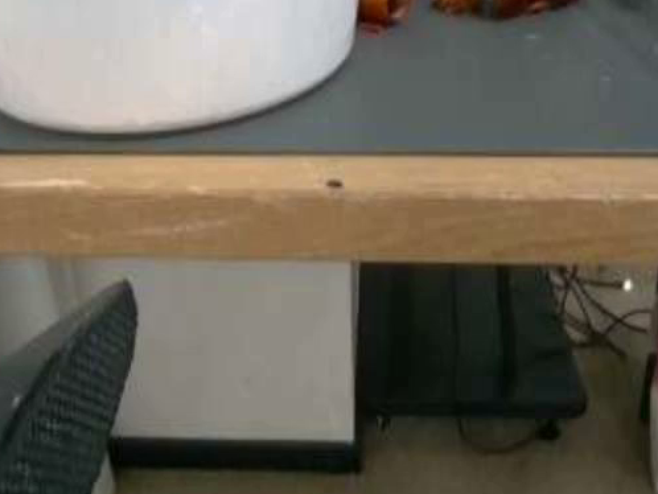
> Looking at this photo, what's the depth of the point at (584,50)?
Somewhere near 33.6 centimeters.
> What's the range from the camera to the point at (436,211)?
The camera is 22.8 centimeters from the point at (436,211).
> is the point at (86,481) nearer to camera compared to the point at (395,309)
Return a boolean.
True
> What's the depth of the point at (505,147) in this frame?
Depth: 24.9 centimeters.
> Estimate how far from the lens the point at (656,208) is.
It's about 22.1 centimeters away.
